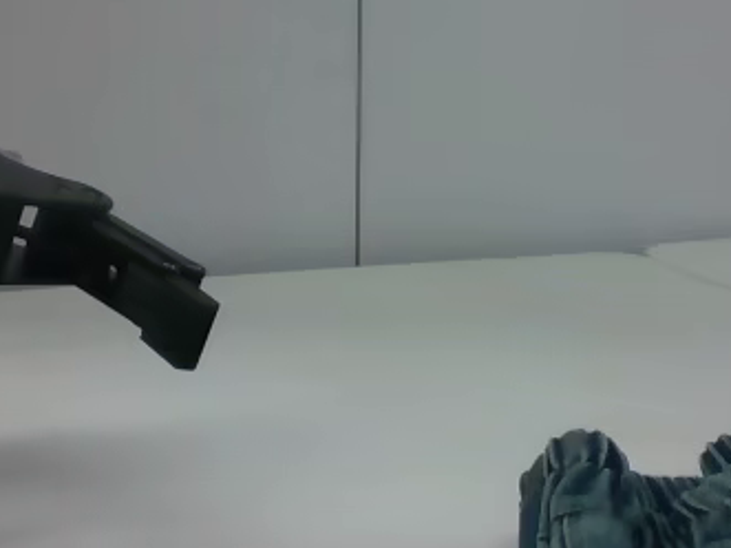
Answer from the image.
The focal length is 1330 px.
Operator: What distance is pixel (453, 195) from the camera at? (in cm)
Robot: Roughly 89.2 centimeters.
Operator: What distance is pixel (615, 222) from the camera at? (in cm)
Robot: Roughly 94.0 centimeters.
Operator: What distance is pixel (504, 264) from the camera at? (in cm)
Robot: Roughly 88.9 centimeters.
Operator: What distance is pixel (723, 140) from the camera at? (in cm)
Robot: Roughly 94.8 centimeters.
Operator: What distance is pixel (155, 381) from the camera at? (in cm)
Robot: Roughly 64.4 centimeters.
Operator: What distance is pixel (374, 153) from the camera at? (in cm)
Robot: Roughly 86.3 centimeters.
